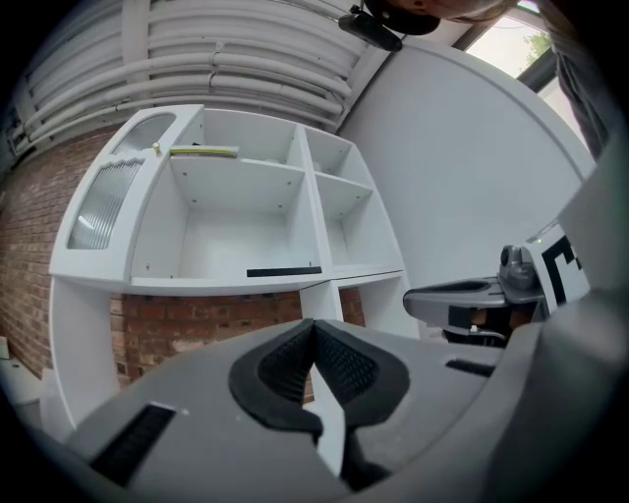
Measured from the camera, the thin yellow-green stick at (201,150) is 28.3 cm away.
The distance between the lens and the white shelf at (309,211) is 39.1 cm.
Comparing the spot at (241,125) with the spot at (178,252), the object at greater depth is the spot at (241,125).
